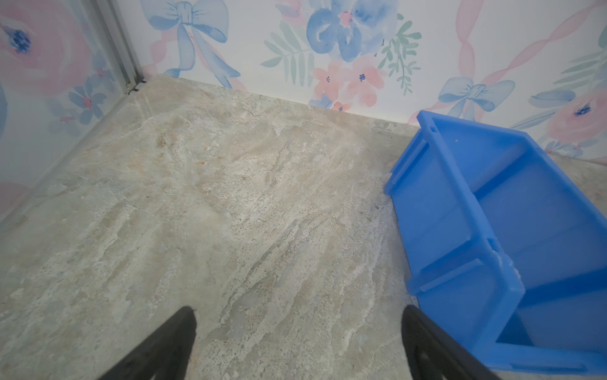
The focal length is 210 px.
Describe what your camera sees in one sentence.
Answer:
A blue plastic bin sits on the right of a mottled grey-beige surface, with white panels decorated with pastel flowers and bows behind and to the left, and two dark gripper fingertips at the bottom edge.
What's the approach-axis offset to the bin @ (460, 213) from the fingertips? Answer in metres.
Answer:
Estimated 0.099 meters.
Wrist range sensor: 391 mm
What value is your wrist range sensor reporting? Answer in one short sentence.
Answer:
The wrist range sensor reads 391 mm.
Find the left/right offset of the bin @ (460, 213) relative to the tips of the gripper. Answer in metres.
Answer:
0.146 meters to the right or so.
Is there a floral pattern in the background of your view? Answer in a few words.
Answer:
Yes, there is.
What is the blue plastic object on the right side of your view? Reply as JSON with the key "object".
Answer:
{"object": "bin"}
